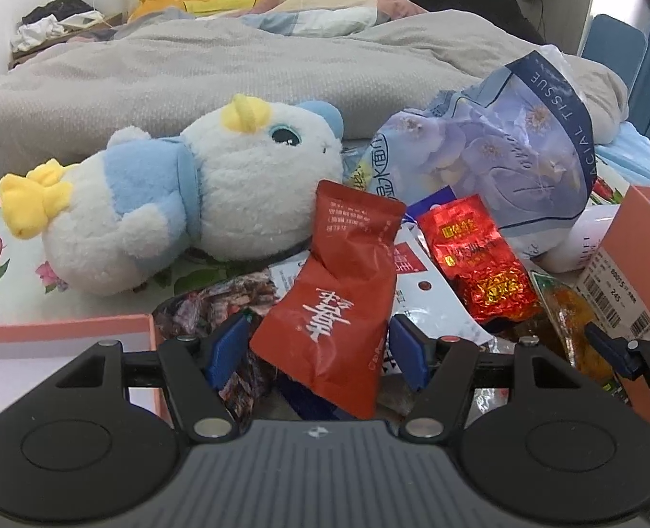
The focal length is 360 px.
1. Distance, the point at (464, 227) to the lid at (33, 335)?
Roughly 11.9 inches.
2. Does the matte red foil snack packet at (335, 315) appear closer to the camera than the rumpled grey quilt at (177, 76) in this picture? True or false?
True
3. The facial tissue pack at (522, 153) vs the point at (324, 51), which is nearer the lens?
Going with the facial tissue pack at (522, 153).
